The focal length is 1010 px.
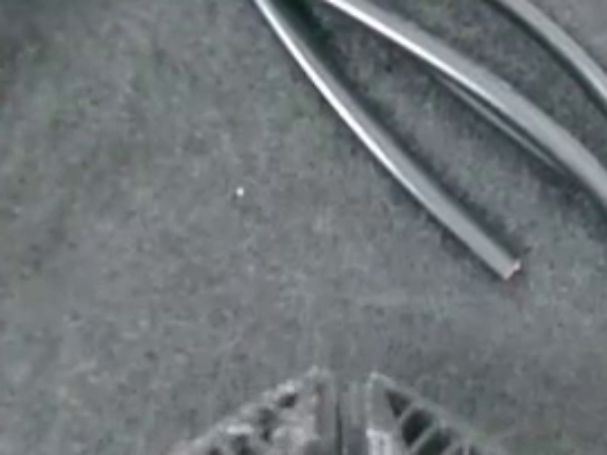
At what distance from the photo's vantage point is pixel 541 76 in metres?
0.138

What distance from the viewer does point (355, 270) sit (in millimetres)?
135

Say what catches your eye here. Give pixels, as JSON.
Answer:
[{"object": "black cords", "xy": [402, 34]}]

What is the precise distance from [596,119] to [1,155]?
0.261 feet

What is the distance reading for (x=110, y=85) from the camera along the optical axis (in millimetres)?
138

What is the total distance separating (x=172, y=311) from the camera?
0.440 feet

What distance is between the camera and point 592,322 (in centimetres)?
13.3

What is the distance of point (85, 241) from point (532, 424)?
6.3cm

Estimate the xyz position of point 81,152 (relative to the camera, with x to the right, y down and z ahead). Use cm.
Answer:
(-2.9, -1.0, 13.7)

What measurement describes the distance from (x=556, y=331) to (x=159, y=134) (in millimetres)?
59

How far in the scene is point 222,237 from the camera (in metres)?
0.135

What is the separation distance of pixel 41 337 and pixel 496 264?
6.0 centimetres

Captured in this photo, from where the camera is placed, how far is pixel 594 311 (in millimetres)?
134

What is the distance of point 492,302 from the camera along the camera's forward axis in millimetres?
134

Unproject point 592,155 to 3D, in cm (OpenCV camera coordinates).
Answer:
(4.0, -1.0, 13.6)
